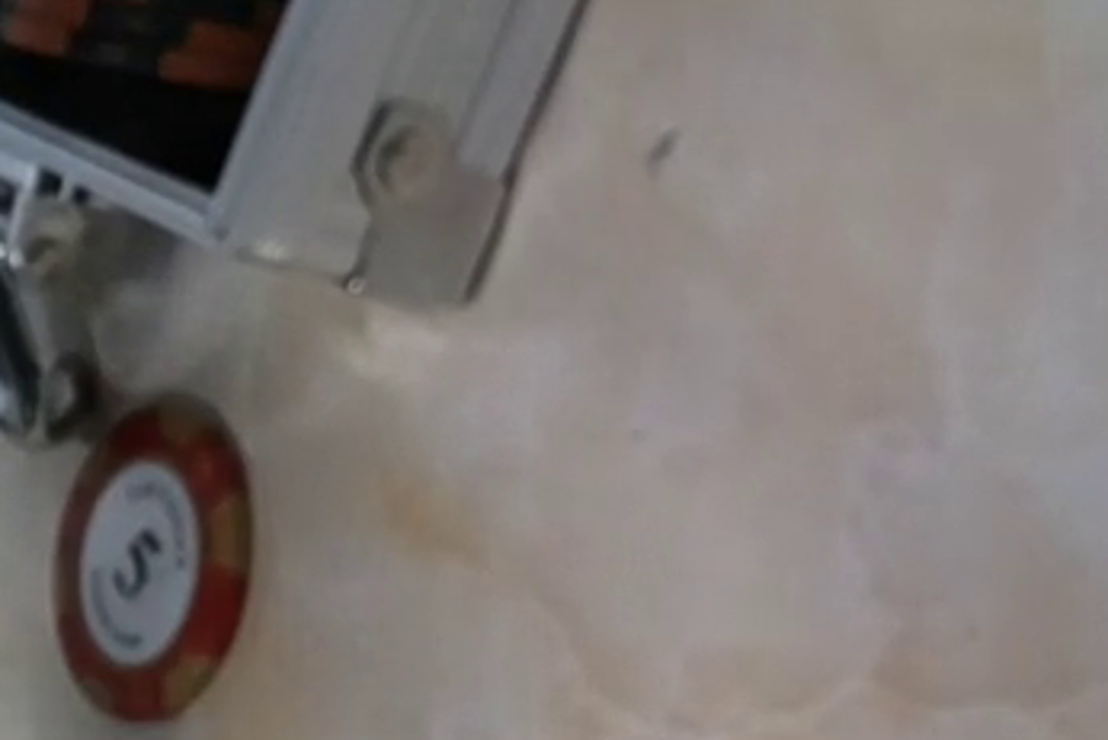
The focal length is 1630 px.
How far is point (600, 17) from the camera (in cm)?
16.7
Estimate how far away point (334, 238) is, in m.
0.157
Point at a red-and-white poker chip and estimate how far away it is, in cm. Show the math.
Pixel: (155, 526)
Endpoints: (153, 405), (153, 719)
Size in pixels = 719 - 405 = 314 px
Real size ~ 4.0 cm
Depth = focal length * real size / size in pixels = 1630 * 4.0 / 314 = 20.8 cm
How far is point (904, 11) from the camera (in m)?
0.145
